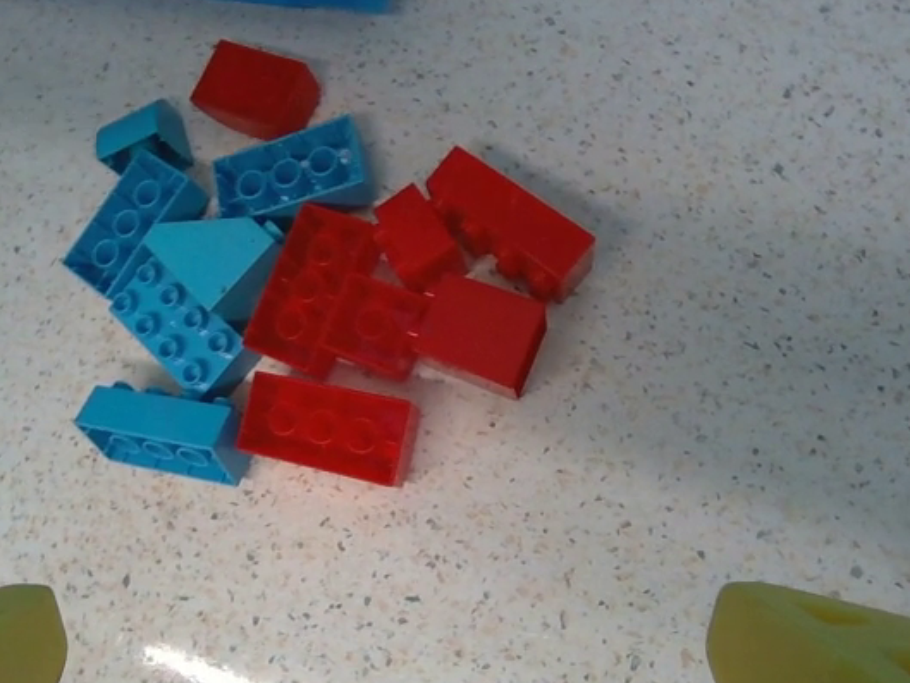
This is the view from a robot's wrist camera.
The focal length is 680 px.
(1) In order to align with the loose legos @ (338, 319), should the arm translate left or right?
a: left b: right
Solution: a
(2) how far till the fingertips are even with the loose legos @ (338, 319)
a: 0.086 m b: 0.172 m c: 0.043 m d: 0.022 m
Solution: b
